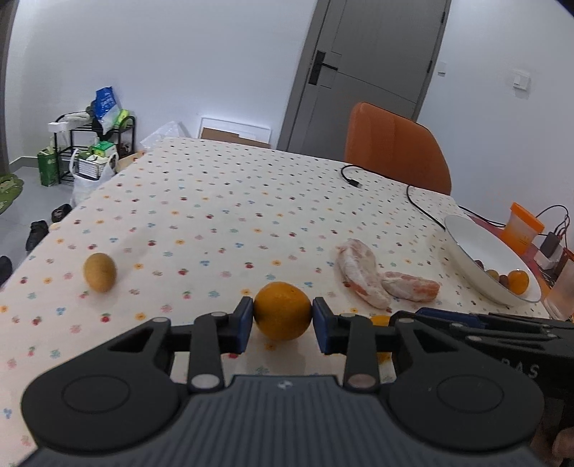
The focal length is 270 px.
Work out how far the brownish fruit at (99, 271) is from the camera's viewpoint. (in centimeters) It's about 15.3 cm away.
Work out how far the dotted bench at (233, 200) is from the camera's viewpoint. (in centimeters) It's about 31.8 cm away.
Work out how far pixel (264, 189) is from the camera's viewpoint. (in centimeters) It's about 36.4 cm away.
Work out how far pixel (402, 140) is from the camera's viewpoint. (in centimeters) It's about 74.2 cm away.
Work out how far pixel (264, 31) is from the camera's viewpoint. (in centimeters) It's about 128.1 cm away.
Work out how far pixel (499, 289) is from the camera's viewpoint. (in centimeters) It's about 24.6 cm away.
